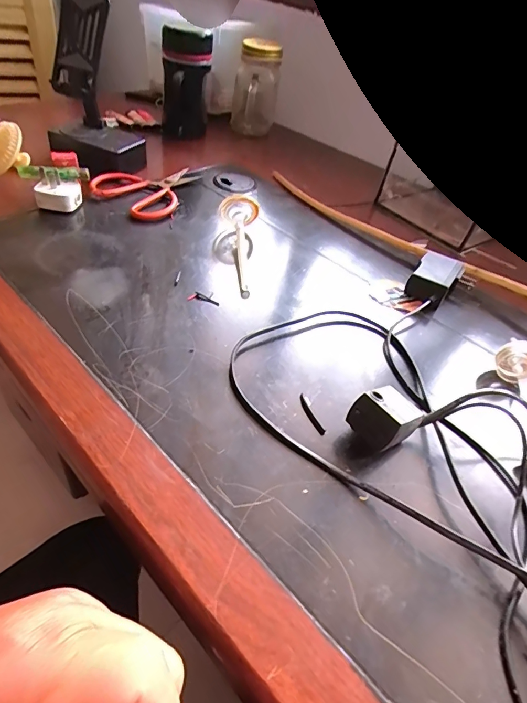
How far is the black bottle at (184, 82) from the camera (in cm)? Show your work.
Edge pixels: (187, 28), (187, 139)
Physical span parallel to the image plane ≈ 17.9 cm
Span in pixels = 139 − 28 = 111 px
Focal length ≈ 420 px
Depth = focal length × physical span ÷ span in pixels = 420 × 17.9 ÷ 111 = 67.7 cm
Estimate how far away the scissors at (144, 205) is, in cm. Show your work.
Edge pixels: (89, 184), (201, 177)
Physical span parallel to the image plane ≈ 15.1 cm
Span in pixels = √((201 − 89)² + (184 − 177)²) = 112 px
Depth = focal length × physical span ÷ span in pixels = 420 × 15.1 ÷ 112 = 56.6 cm
